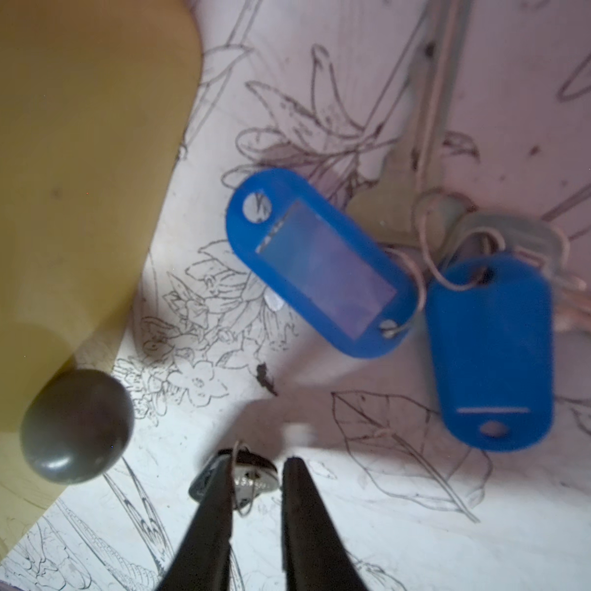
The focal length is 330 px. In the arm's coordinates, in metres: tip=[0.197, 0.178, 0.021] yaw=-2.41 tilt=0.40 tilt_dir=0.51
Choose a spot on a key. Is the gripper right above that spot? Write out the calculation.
Key: pixel (254, 476)
Going straight down, the gripper lands at: (280, 437)
Offset right in the picture ≈ -0.008 m
Offset up in the picture ≈ -0.015 m
Picture right, in the arm's axes = (cos(yaw), sin(yaw)) = (cos(-2.41), sin(-2.41)) = (-0.744, -0.668)
Picture up, in the arm's axes = (-sin(yaw), cos(yaw)) = (0.668, -0.744)
Move = offset right · picture right + offset up · picture up = -0.008 · (-0.744, -0.668) + (-0.015) · (0.668, -0.744) = (-0.004, 0.017) m
New position = tip + move = (0.197, 0.178) + (-0.004, 0.017) = (0.193, 0.195) m
Length of the move = √((-0.004)² + 0.017²) = 0.017 m
Lined up (within 0.02 m)? 0.017 < 0.02, so yes
